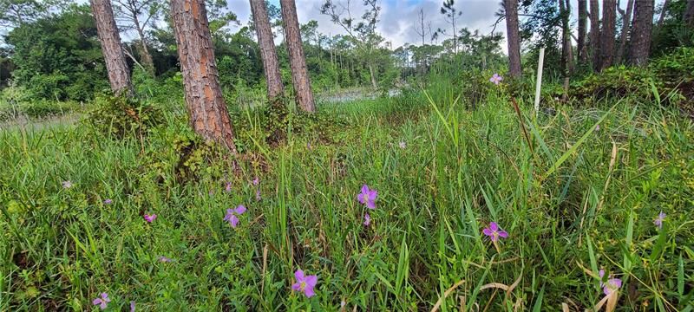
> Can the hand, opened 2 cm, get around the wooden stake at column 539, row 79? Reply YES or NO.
NO.
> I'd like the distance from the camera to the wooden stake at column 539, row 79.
About 4.664 m.
